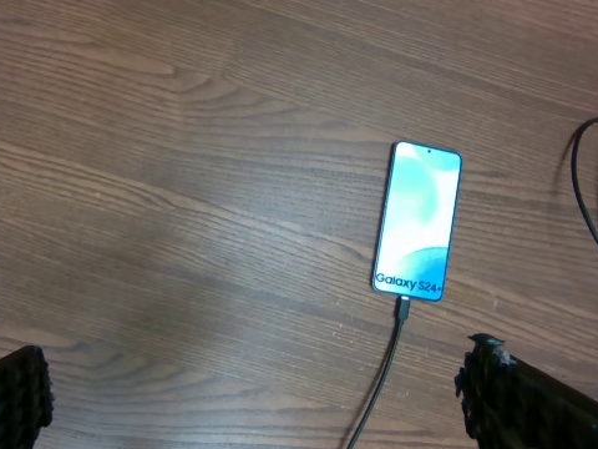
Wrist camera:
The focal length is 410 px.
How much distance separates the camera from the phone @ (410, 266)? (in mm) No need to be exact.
~411 mm

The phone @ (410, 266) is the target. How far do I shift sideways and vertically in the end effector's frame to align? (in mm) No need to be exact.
right: 169 mm, then down: 146 mm

